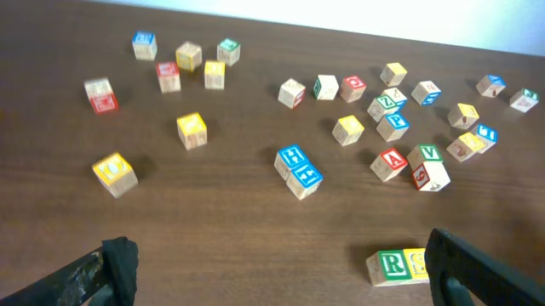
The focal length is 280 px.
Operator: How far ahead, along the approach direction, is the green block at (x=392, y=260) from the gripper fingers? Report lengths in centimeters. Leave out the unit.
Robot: 14.4
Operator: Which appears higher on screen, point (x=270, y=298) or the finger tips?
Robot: the finger tips
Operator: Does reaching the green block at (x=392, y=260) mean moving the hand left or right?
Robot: right
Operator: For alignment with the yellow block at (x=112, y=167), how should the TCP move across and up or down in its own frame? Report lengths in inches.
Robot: 7.0 to the left / 3.0 down
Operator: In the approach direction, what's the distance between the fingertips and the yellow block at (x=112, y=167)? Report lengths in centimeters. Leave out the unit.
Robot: 19.8
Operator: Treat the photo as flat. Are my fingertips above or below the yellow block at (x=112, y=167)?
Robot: below
